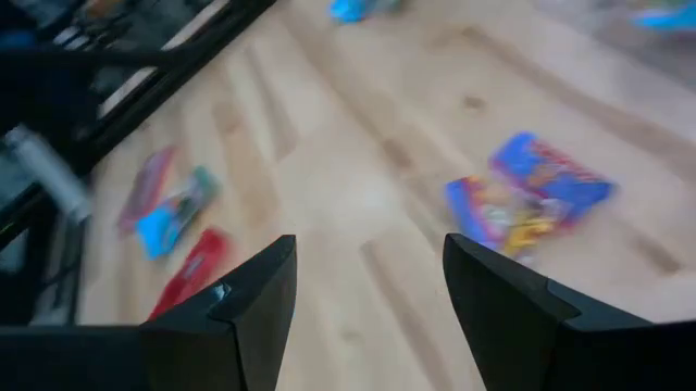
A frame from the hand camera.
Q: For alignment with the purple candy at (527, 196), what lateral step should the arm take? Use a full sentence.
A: I need to move sideways to line up with the purple candy at (527, 196), and the move is 9.4 cm right.
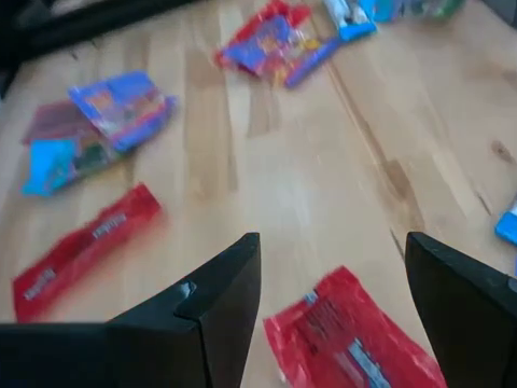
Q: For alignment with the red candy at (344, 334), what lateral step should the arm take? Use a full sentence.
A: I need to move sideways to line up with the red candy at (344, 334), and the move is 0.6 cm right.
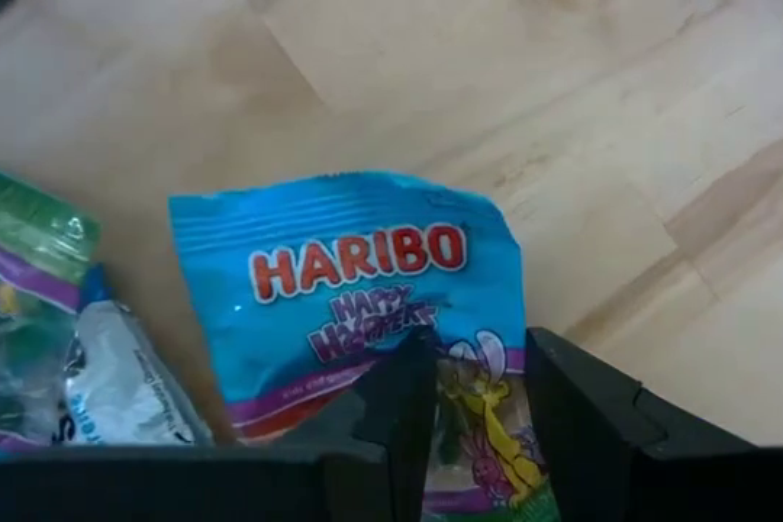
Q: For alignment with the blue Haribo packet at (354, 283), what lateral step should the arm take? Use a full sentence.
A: I need to move sideways to line up with the blue Haribo packet at (354, 283), and the move is 2.7 cm left.
